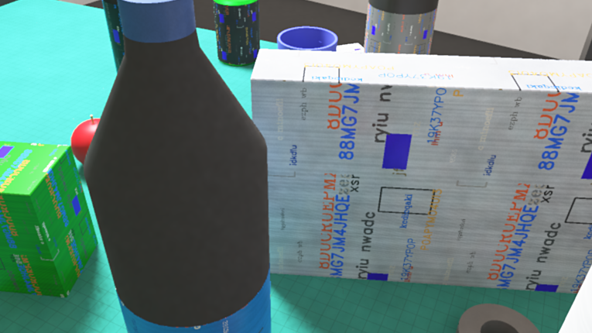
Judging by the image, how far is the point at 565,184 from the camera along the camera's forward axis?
415 mm

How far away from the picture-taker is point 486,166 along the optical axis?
409 mm

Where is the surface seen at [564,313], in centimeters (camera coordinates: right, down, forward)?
(23.8, 13.0, 46.7)

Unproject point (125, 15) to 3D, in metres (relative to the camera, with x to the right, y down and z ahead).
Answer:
(-0.067, -0.059, 0.201)

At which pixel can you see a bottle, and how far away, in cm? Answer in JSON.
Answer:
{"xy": [180, 189], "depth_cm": 21.7}

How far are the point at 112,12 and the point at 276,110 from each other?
38.6 cm

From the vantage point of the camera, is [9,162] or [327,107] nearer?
[327,107]

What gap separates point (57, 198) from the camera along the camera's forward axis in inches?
17.39

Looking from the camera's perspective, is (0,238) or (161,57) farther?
(0,238)

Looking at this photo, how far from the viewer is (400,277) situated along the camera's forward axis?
0.489 m

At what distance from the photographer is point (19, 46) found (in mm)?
929

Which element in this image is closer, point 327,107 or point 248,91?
point 327,107

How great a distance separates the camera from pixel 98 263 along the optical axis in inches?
19.89

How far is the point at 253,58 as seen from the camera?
87.1 cm

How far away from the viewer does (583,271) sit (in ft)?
1.535

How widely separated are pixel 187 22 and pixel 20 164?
298 mm

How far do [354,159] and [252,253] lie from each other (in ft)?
0.576

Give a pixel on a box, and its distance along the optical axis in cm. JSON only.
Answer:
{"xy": [26, 217], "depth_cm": 41.4}

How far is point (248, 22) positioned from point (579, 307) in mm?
705
